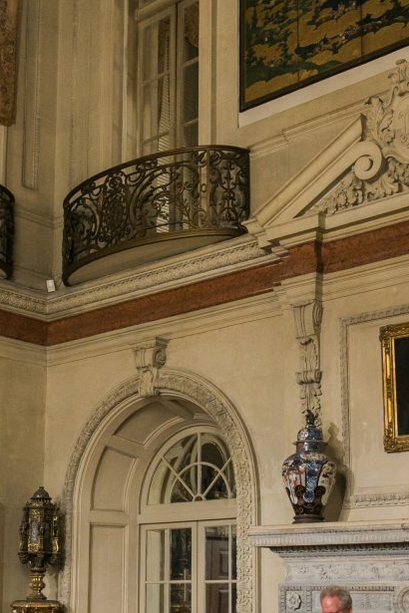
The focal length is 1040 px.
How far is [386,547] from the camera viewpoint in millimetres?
6143

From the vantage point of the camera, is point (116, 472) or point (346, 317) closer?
point (346, 317)

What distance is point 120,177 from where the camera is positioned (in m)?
8.92

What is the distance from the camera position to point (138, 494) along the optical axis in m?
9.35

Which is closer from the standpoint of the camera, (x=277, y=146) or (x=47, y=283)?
(x=277, y=146)

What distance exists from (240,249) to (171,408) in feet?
5.58

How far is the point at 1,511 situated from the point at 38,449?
730 mm

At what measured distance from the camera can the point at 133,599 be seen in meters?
9.08

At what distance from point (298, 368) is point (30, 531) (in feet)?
9.74

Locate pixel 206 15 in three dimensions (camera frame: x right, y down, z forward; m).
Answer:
(0.02, -2.41, 9.03)

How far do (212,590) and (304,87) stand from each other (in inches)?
164

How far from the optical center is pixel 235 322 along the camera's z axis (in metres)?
8.14

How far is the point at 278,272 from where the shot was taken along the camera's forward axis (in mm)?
7827

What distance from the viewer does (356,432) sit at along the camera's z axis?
6.92 meters

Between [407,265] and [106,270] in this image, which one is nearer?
[407,265]

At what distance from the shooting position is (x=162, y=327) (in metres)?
8.68

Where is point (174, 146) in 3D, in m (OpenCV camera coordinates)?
(-0.28, -1.42, 9.56)

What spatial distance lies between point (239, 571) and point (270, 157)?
3.17 metres

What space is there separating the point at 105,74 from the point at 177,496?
157 inches

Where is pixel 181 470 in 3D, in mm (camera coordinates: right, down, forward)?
(-211, 1483, 9223)

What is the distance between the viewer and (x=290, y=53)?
324 inches
